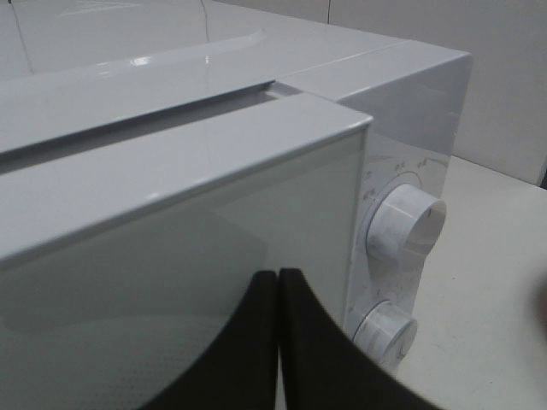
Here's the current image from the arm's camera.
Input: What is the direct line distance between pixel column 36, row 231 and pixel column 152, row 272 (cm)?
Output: 2.6
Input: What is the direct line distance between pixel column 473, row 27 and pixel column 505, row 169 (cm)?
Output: 19.5
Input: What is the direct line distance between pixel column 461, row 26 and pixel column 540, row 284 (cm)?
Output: 34.2
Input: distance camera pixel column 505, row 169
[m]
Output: 0.585
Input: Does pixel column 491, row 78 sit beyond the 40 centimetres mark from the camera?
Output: yep
